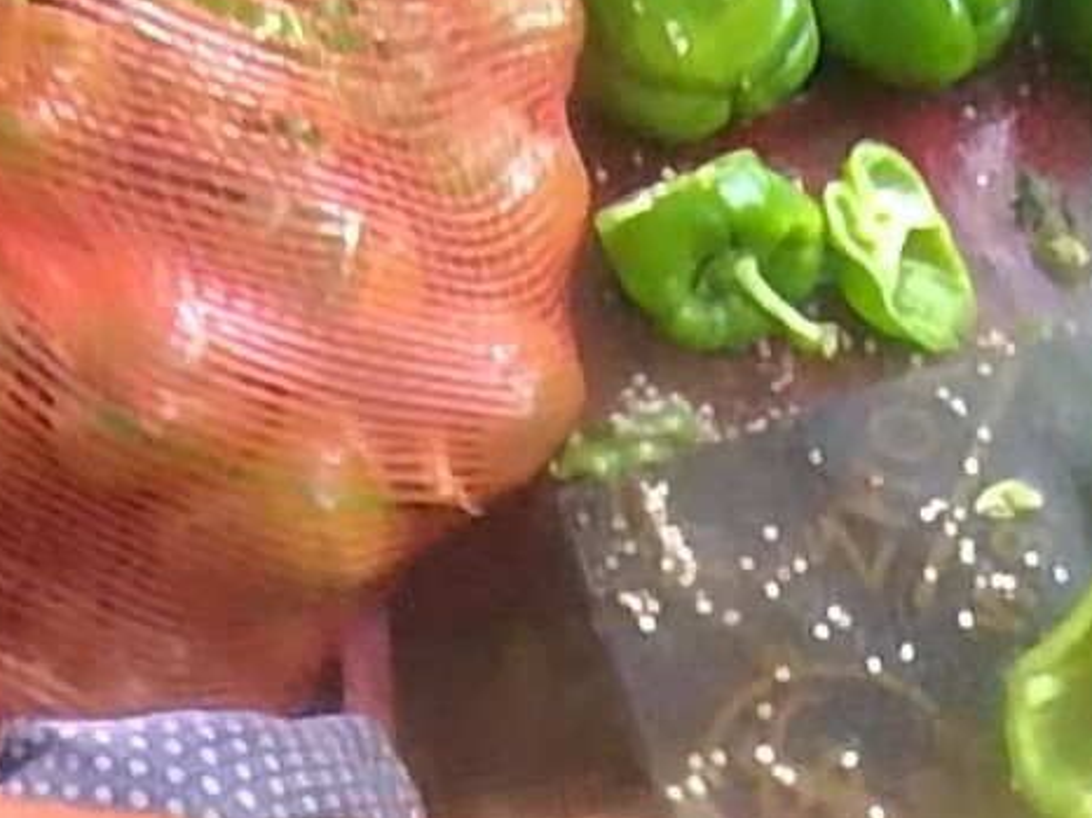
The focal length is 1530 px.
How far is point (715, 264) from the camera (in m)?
0.488
